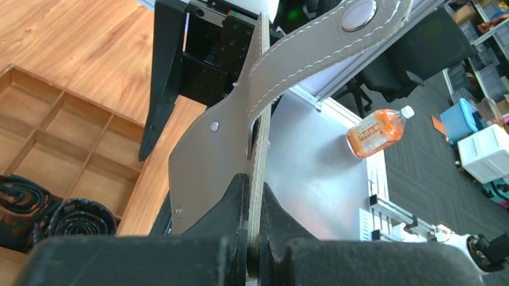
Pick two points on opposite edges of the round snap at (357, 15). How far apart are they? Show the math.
Physical span ≈ 1.1 cm
Edges: (344, 29), (373, 0)
Span in the image = √((373 − 344)² + (29 − 0)²) = 41 px
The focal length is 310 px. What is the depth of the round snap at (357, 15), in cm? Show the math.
Depth = focal length × physical span / span in the image = 310 × 1.1 / 41 = 8.3 cm
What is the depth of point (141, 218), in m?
0.526
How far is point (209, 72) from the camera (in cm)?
25.4
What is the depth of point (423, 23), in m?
2.416
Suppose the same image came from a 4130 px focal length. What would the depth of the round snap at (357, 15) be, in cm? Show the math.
Depth = focal length × physical span / span in the image = 4130 × 1.1 / 41 = 110.8 cm
